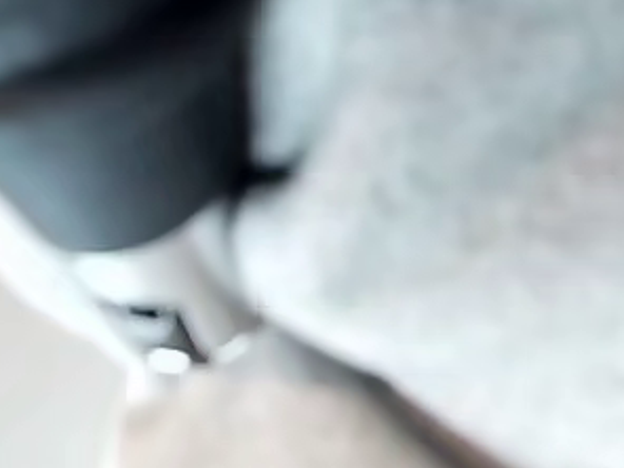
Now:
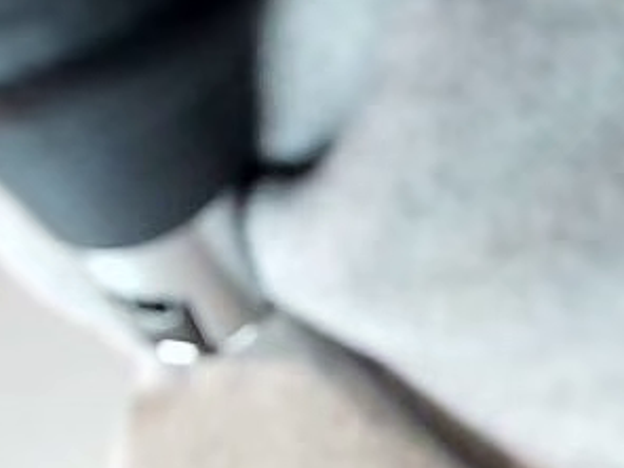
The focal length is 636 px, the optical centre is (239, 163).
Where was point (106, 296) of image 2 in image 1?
on the gripper
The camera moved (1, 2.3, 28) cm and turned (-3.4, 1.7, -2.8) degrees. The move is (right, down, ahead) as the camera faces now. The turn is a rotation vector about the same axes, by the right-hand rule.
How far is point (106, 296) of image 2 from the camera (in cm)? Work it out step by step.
Match in image 1: it moves with the camera, so can't triangulate
Estimated depth ≈ 8.9 cm
